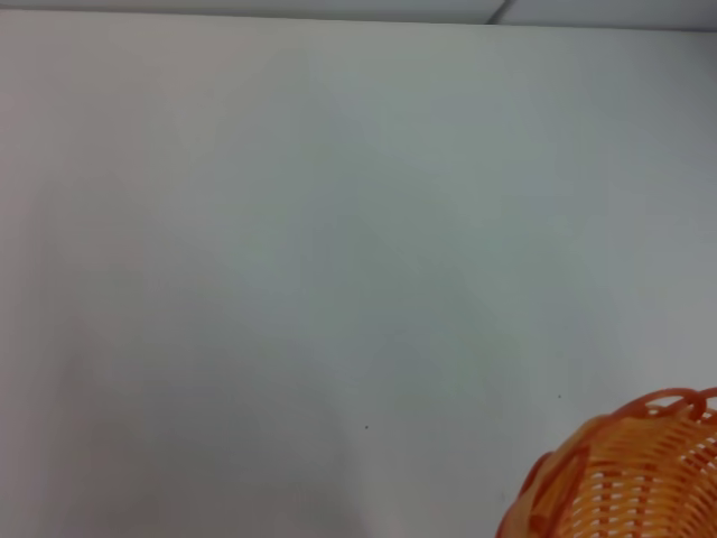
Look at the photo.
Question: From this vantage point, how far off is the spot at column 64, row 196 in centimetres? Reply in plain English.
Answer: The z-distance from the camera to the spot at column 64, row 196 is 34.2 cm.

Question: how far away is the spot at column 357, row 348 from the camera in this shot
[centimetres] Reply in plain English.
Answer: Along the camera's viewing axis, the spot at column 357, row 348 is 37.0 cm out.

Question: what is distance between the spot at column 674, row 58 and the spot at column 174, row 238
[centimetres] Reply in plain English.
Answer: As the crow flies, the spot at column 674, row 58 to the spot at column 174, row 238 is 39.6 cm.

